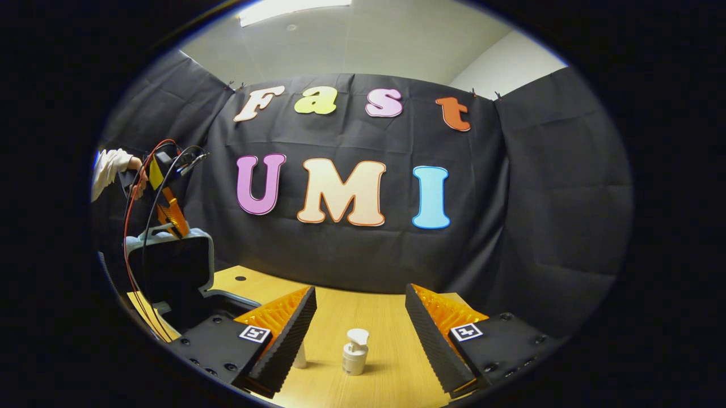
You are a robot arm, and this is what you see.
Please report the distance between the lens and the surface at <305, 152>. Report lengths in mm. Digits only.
875
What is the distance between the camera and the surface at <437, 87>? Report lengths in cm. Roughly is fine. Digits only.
96
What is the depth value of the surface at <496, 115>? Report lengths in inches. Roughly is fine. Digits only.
35
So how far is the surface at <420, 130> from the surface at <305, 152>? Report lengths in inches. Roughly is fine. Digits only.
25
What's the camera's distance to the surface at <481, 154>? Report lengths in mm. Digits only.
844
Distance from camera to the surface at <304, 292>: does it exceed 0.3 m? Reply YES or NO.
NO.
